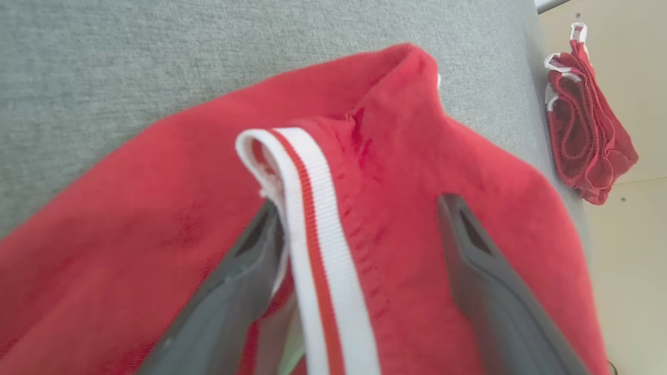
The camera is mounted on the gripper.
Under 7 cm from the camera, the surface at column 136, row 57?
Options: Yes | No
No
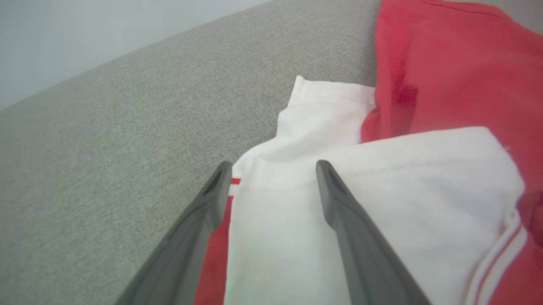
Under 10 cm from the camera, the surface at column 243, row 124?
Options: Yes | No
No
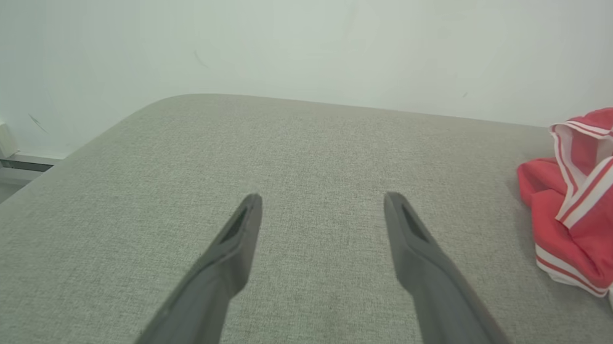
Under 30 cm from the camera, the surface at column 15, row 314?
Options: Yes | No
Yes
